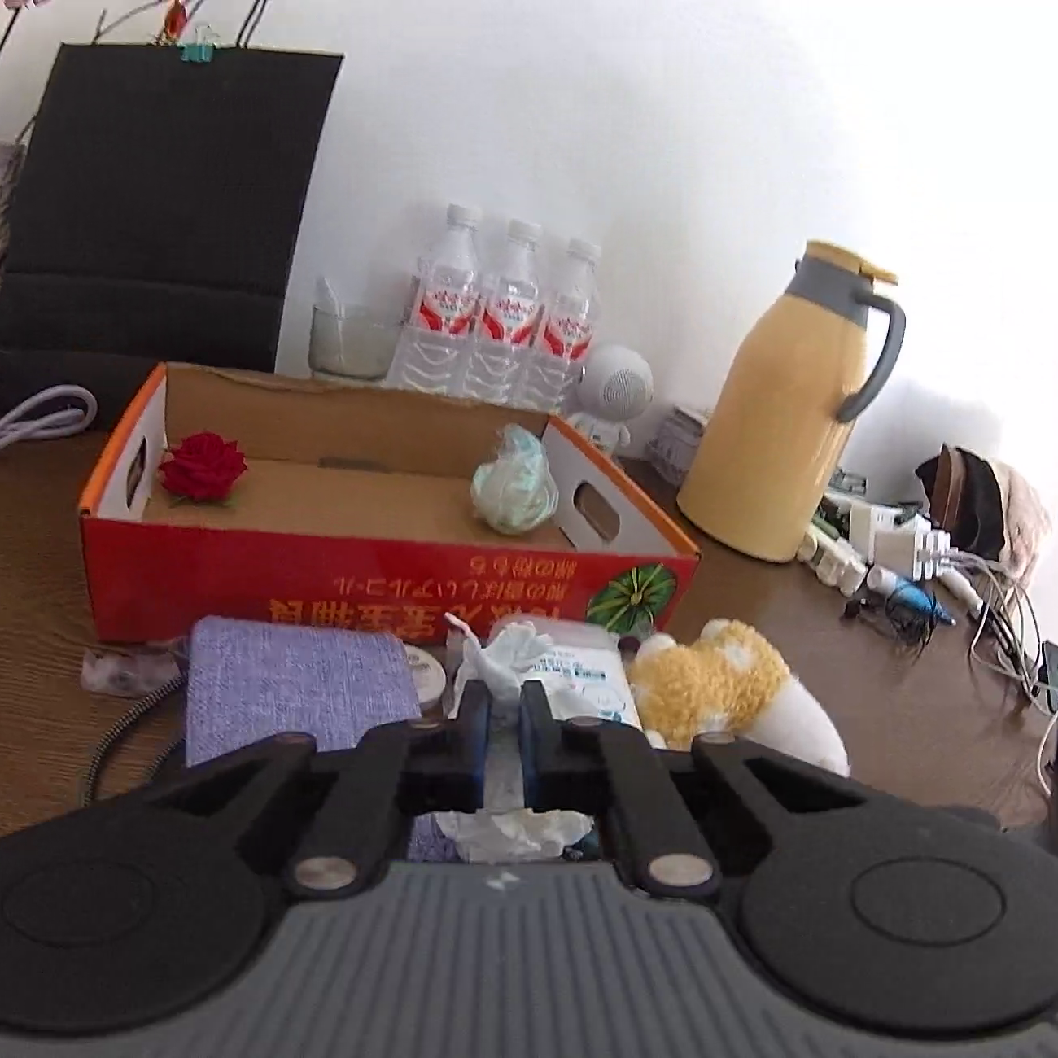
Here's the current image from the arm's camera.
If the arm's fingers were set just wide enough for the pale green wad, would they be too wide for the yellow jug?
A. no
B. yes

A. no

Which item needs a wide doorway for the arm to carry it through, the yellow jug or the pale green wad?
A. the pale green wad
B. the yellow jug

B. the yellow jug

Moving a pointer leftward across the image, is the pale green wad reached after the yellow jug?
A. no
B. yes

B. yes

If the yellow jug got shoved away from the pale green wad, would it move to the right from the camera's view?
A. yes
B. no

A. yes

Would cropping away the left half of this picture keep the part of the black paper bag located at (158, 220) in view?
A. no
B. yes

A. no

